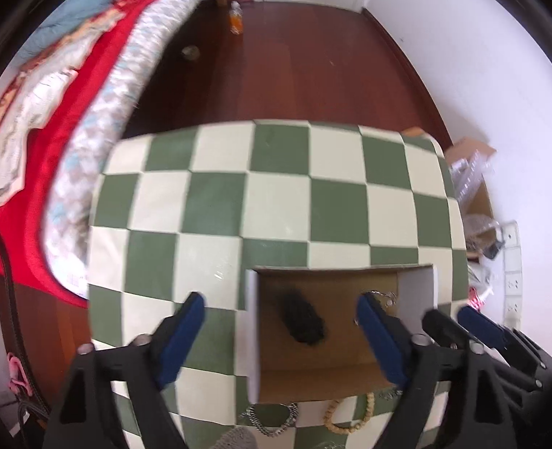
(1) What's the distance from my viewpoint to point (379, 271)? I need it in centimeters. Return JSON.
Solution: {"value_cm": 21.1}
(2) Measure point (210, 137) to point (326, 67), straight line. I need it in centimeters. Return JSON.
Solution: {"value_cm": 98.1}
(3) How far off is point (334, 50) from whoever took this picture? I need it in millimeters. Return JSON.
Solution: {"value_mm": 946}
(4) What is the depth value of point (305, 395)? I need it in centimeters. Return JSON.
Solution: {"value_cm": 15.0}
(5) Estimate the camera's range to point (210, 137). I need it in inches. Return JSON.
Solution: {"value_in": 10.6}
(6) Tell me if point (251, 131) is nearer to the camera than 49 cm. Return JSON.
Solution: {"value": true}
